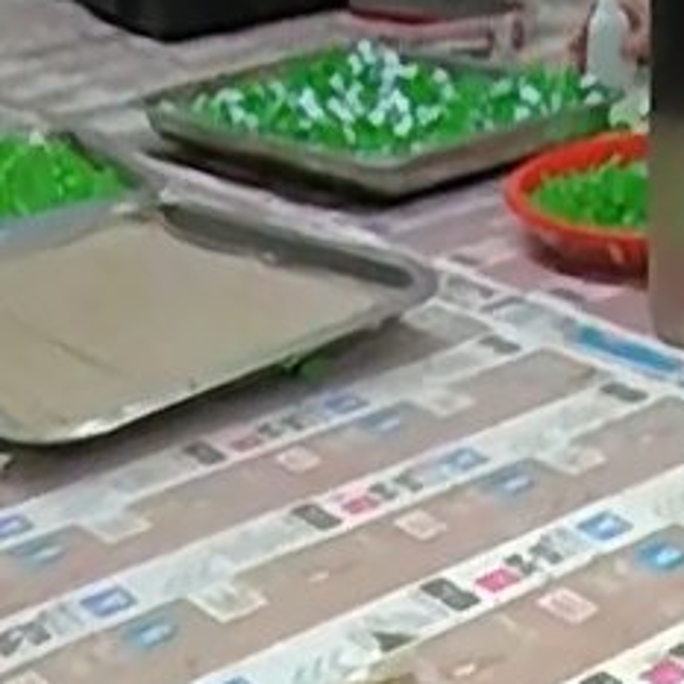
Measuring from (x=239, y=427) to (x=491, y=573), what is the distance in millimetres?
217

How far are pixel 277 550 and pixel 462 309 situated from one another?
0.905 feet

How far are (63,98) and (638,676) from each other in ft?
4.420

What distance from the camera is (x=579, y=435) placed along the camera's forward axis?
2.645 feet

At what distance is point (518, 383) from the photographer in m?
0.879

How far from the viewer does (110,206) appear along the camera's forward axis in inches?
47.93

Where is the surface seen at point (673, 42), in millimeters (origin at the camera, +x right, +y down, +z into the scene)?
(164, -147, 831)

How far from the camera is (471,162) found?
1.226 m

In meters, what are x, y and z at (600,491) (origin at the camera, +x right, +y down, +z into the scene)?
(0.118, 0.068, 0.751)

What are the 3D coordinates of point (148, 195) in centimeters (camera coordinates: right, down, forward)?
(-14.2, -10.7, 124.1)

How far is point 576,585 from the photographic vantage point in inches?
26.33

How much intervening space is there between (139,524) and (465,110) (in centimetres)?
62.9

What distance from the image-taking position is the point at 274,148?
4.290 ft

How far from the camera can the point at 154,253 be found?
1.207 metres

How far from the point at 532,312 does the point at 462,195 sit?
0.923 ft

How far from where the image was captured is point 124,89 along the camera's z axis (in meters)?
1.863

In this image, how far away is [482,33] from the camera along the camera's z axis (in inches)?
63.64
